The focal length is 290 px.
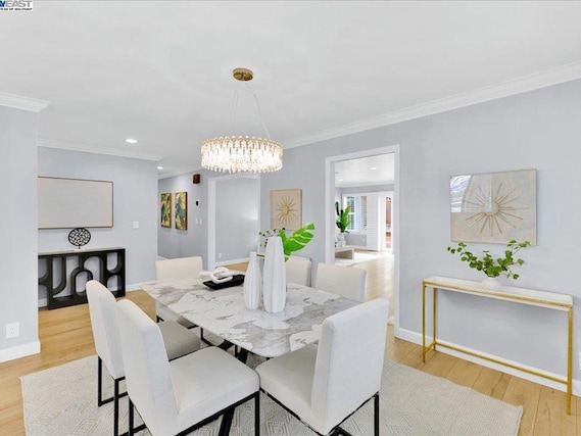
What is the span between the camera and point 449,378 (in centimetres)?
231

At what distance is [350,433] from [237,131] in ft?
10.3

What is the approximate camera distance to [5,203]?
8.55 feet

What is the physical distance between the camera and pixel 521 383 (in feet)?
7.29

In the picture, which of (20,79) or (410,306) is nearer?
(20,79)

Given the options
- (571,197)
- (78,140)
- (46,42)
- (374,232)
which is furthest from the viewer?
(374,232)

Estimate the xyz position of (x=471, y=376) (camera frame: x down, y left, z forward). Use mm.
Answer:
(1283, -1468, 2333)

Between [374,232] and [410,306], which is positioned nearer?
[410,306]

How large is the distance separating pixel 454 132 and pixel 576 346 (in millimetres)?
1876

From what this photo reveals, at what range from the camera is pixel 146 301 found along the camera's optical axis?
427 cm

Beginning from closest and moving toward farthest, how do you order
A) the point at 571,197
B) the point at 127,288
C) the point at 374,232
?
1. the point at 571,197
2. the point at 127,288
3. the point at 374,232

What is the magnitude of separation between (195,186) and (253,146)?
4569 millimetres

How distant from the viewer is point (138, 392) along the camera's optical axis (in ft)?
4.32

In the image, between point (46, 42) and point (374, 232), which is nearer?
point (46, 42)

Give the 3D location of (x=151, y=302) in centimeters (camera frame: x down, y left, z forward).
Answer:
(122, 200, 421)

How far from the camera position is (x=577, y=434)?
5.59 ft

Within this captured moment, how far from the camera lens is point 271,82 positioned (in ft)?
7.34

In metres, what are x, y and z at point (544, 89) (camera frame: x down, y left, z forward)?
(-0.97, -1.93, 2.17)

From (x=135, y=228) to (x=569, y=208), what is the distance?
546 cm

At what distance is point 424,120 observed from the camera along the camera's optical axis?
280 centimetres

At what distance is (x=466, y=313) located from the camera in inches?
101

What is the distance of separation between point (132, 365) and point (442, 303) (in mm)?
2571

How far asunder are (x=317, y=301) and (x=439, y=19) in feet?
5.96
